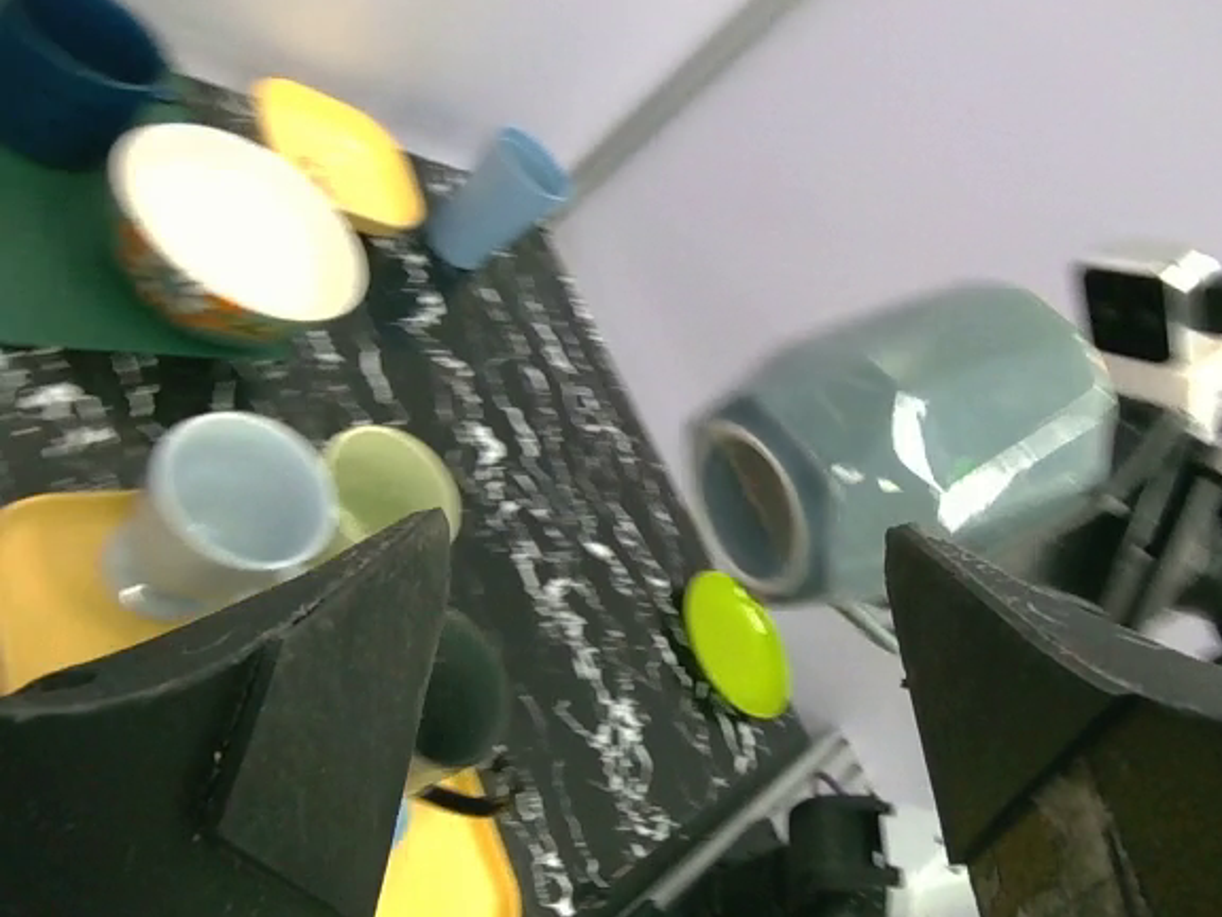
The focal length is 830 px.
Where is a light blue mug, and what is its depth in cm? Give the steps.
Pixel: (516, 185)
Endpoints: (441, 258), (549, 150)
Span in pixels = √((549 - 441)² + (258 - 150)²) = 153 px
True span ≈ 14.8 cm
Depth = focal length · true span / span in pixels = 830 · 14.8 / 153 = 80.3 cm
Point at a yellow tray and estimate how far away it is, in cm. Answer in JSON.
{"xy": [319, 132], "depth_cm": 72.4}
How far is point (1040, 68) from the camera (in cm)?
78.4
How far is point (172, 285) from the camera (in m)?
0.47
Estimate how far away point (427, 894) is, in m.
0.46
